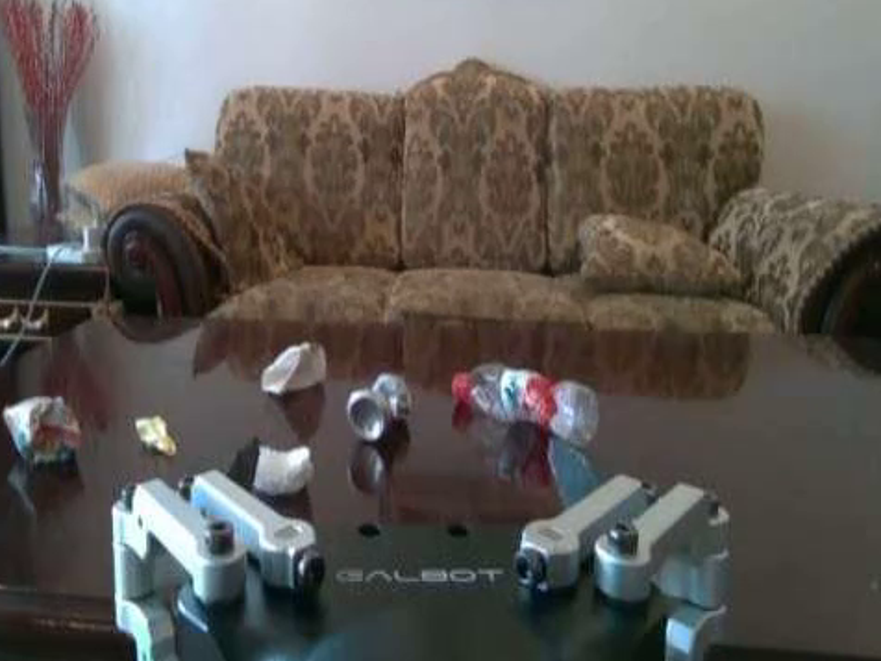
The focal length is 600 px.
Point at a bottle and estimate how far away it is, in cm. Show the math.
Pixel: (513, 395)
Edge pixels: (458, 375), (597, 421)
Size in pixels = √((597 − 458)² + (421 − 375)²) = 146 px
Actual size ≈ 21.0 cm
Depth = focal length × actual size ÷ size in pixels = 600 × 21.0 ÷ 146 = 86.3 cm
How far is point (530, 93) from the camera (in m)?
2.25
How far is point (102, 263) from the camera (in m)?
1.90
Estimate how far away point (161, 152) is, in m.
2.71
